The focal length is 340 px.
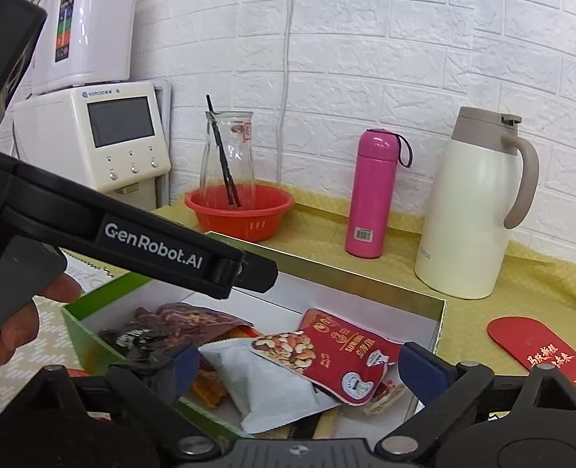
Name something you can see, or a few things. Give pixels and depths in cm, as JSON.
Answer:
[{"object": "red nut packet", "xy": [340, 357], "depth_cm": 26.5}, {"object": "white packet", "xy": [263, 385], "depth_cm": 21.8}]

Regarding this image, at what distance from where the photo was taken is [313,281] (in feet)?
1.18

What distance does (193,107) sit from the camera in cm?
71.6

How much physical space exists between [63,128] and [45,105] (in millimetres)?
107

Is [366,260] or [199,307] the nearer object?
[199,307]

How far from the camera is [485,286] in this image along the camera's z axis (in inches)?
17.01

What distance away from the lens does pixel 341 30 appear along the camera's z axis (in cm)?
52.5

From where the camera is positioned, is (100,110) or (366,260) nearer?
(366,260)

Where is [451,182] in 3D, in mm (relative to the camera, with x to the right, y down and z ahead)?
(217, -72, 427)

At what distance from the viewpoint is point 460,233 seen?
423mm

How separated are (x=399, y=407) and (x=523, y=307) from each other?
0.988 ft

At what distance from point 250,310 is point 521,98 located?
503mm

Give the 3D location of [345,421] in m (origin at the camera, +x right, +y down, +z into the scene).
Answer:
(0.044, 0.146, 0.241)

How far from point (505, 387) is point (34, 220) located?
14.0 centimetres

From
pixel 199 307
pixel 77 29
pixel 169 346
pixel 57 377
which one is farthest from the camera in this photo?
pixel 77 29

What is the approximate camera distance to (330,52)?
547 millimetres

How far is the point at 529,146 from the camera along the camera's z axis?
33.0cm

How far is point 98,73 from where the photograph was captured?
1.976 feet
